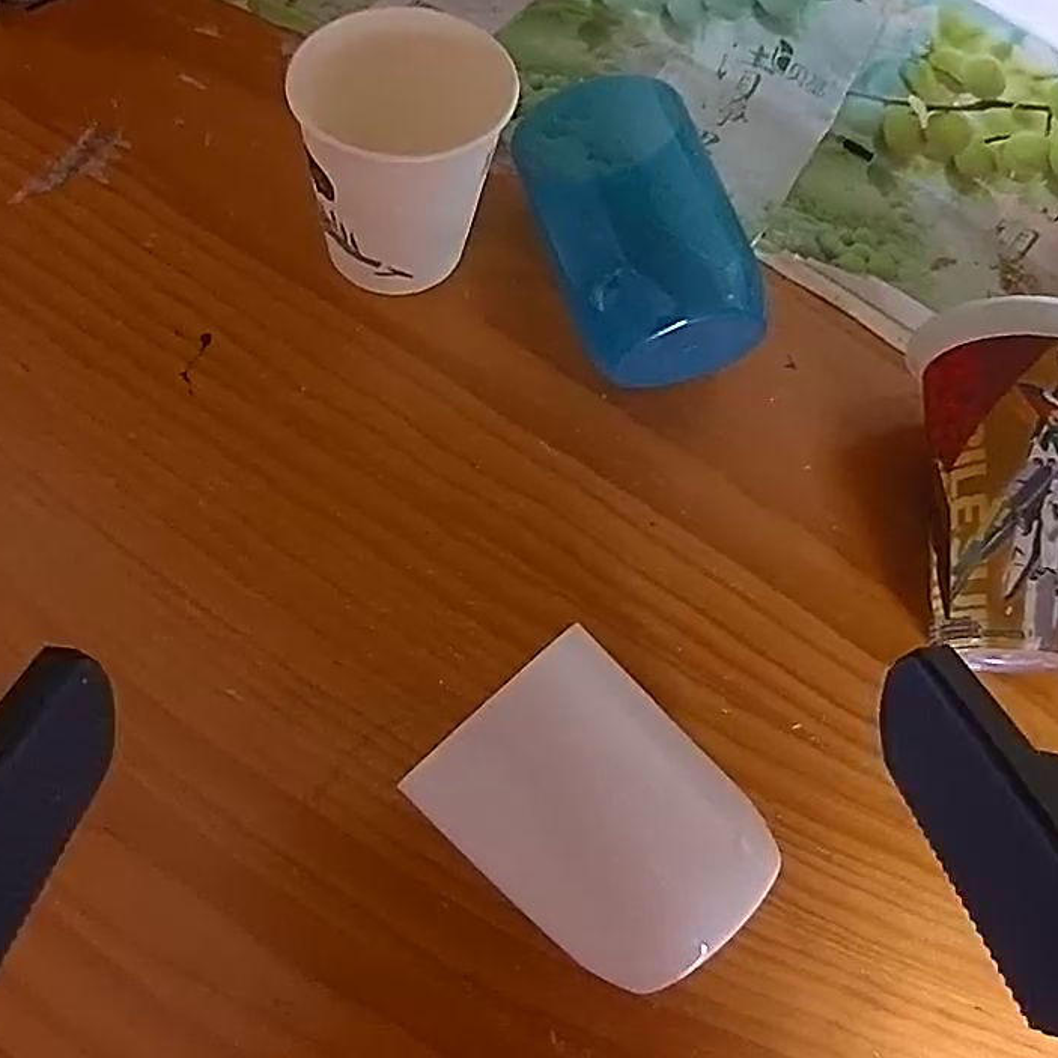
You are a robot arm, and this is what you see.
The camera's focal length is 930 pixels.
Horizontally in the image, is the upright white paper cup seen at <396, 166> on the left or the right of the blue cup seen at <634, 246>?
left
Camera directions only: what left/right, up/down and forward/back move takes the tall printed cup seen at <1018, 483> to the blue cup seen at <634, 246>? (Unit: millimeters)
left: 118 millimeters; up: 76 millimeters; forward: 42 millimeters
Does the blue cup seen at <634, 246> measure over 82 millimeters across?
nope
To reach the tall printed cup seen at <1018, 483> in this image, which way should the upright white paper cup seen at <396, 166> go vertically?
down
